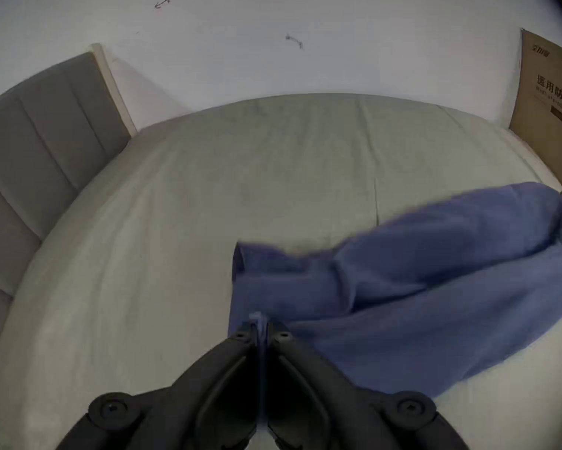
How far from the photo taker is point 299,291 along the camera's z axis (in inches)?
5.88

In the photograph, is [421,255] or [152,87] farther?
[152,87]

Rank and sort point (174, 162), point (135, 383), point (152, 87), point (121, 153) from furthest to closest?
1. point (152, 87)
2. point (121, 153)
3. point (174, 162)
4. point (135, 383)

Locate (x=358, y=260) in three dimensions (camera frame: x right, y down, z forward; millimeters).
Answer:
(63, 28, 163)

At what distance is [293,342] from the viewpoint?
0.083m

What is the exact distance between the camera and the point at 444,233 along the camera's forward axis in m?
0.168

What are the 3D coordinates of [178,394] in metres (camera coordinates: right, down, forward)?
(-0.031, 0.052, 0.046)

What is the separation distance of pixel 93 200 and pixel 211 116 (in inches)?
13.62

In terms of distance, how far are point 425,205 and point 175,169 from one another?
0.351m

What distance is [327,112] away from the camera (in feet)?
1.308

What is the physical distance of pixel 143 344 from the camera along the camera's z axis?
4.96 inches

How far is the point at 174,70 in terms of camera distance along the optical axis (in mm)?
478

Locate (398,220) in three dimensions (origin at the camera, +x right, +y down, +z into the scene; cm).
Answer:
(11.5, -0.6, 18.9)

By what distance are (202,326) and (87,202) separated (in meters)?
0.387

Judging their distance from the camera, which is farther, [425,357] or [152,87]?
[152,87]

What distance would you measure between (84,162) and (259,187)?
524 millimetres

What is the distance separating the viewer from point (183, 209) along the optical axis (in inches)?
9.11

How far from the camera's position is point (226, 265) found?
0.173 metres

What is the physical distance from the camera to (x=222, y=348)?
78mm

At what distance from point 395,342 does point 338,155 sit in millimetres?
234

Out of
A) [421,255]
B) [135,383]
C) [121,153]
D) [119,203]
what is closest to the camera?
[135,383]

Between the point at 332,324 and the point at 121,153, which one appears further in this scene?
the point at 121,153

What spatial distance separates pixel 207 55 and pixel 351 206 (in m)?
0.597
